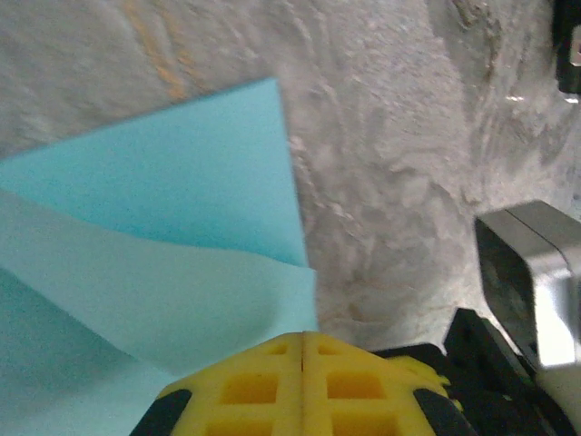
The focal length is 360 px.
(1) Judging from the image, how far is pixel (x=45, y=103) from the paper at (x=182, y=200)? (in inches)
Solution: around 1.3 inches
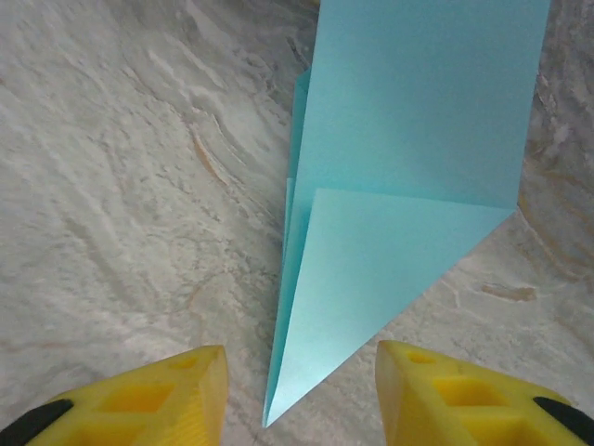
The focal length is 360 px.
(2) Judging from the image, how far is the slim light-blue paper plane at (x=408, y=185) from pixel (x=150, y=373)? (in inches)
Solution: around 4.2 inches
